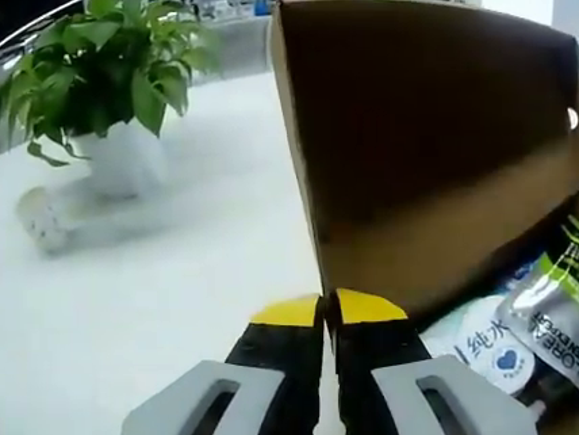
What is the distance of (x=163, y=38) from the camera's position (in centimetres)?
32.3

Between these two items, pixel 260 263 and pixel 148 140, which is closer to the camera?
pixel 260 263

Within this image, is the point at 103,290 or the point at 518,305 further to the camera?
the point at 103,290

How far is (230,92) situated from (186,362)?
0.708 meters

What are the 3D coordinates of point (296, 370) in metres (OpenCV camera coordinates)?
(0.001, 0.042, 0.071)

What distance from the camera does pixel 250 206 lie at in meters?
0.376

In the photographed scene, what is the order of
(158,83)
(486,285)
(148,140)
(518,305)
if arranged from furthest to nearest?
1. (148,140)
2. (158,83)
3. (486,285)
4. (518,305)

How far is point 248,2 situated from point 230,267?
662.4 centimetres

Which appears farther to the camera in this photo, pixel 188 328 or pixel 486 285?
pixel 188 328

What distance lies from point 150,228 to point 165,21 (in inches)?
11.92

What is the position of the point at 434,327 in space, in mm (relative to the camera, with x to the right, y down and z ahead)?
(95, 79, 168)

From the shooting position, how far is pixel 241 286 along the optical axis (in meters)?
0.285

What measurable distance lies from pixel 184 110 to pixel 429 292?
0.387 metres

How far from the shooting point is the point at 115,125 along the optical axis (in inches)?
12.63

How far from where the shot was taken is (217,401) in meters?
0.058

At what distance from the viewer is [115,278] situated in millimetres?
299

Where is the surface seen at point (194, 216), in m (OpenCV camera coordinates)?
(-0.128, 0.001, 0.371)

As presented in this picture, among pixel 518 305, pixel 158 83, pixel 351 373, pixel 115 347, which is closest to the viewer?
pixel 351 373

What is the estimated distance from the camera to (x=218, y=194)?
40.1 cm

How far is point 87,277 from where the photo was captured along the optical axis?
301 millimetres

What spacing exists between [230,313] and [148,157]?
0.276 m

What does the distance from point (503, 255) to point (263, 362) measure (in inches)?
7.85

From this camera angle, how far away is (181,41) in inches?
13.84
